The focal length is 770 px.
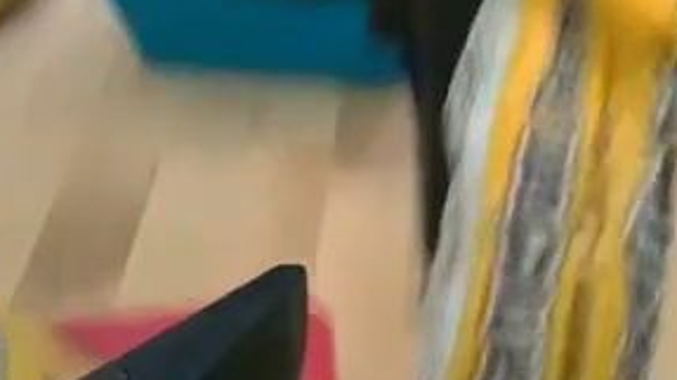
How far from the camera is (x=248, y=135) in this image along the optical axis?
45.4 centimetres

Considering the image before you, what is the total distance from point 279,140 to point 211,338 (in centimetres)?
37.1

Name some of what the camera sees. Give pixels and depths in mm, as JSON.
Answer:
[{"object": "blurred packet", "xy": [548, 223], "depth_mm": 129}]

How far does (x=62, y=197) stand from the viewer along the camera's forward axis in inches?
16.79

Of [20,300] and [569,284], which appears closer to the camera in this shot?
[569,284]

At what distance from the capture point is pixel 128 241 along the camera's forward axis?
407 millimetres

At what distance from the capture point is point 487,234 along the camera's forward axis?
0.13 meters

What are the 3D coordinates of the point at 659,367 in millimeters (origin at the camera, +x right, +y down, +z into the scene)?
(156, 87, 359)

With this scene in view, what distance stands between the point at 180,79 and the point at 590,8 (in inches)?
14.96

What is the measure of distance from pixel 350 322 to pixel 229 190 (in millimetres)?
104

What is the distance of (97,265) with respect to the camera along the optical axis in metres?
0.40

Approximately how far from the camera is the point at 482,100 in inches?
5.47

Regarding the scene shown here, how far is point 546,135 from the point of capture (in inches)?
5.14

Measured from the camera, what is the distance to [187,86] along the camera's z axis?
479 millimetres

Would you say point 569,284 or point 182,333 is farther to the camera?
point 569,284

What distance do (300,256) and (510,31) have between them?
0.906 ft

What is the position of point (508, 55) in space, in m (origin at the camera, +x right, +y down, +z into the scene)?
(0.031, -0.024, 0.136)

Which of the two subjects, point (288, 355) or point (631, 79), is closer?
point (288, 355)
